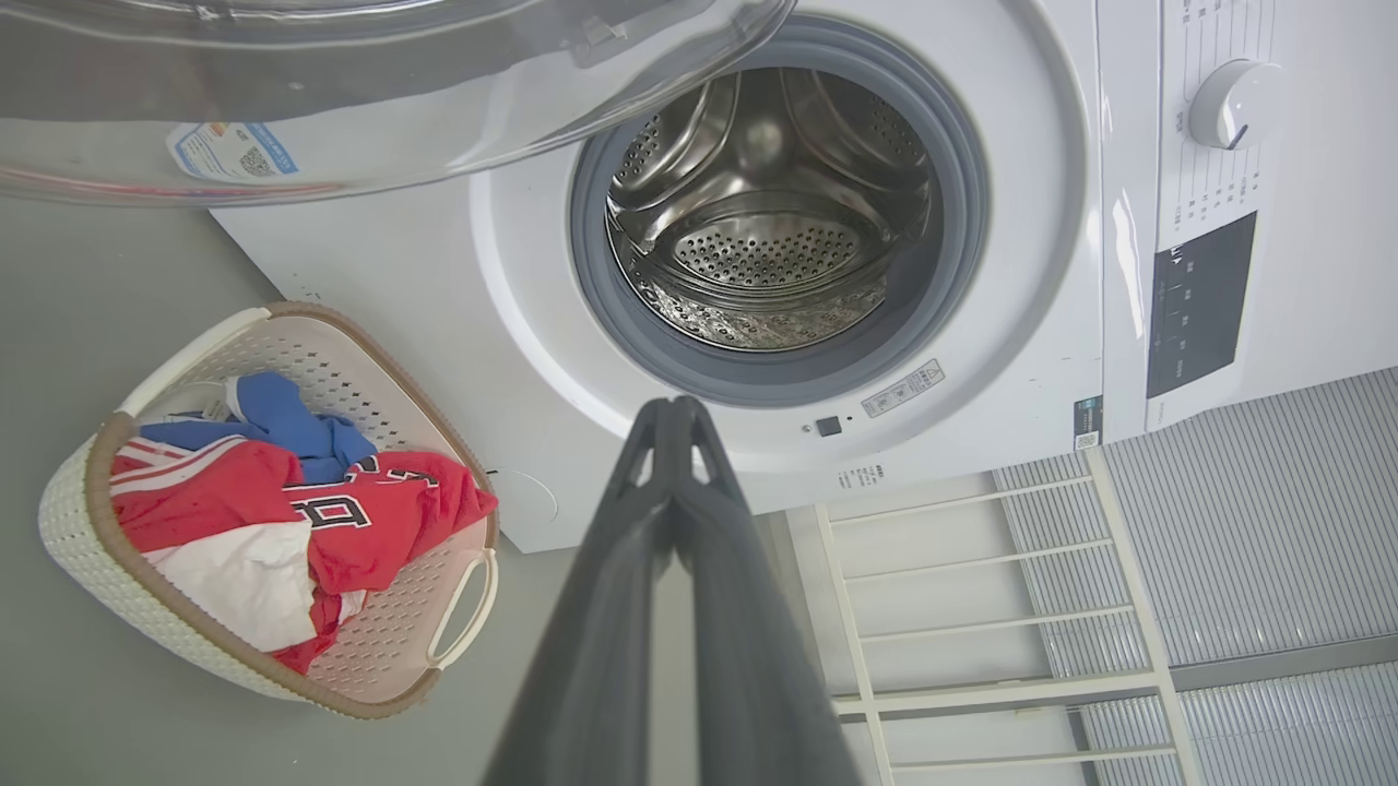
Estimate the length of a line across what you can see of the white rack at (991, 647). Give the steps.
Real span: about 83.1 cm
Opposite edges: (855, 676), (1152, 615)
Apparent span = sqrt((1152 - 855)^2 + (676 - 615)^2) = 303 px
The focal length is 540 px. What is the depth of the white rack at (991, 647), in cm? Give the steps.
Depth = focal length * real span / apparent span = 540 * 83.1 / 303 = 148.1 cm
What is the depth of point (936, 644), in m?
1.622
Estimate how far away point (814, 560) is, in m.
1.903
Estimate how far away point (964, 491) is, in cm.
168.6
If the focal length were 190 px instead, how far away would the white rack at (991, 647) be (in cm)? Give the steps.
Depth = focal length * real span / apparent span = 190 * 83.1 / 303 = 52.1 cm
